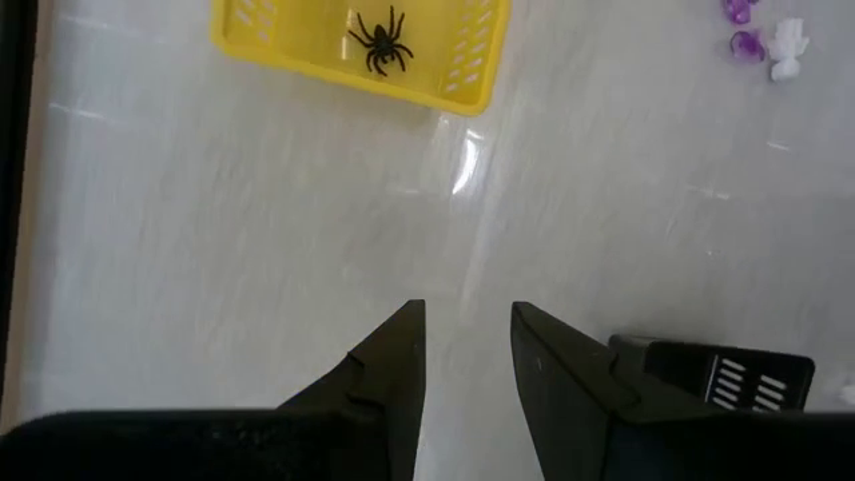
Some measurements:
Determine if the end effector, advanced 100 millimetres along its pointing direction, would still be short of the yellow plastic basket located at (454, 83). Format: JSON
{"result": true}
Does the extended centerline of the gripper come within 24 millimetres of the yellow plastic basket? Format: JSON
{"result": false}
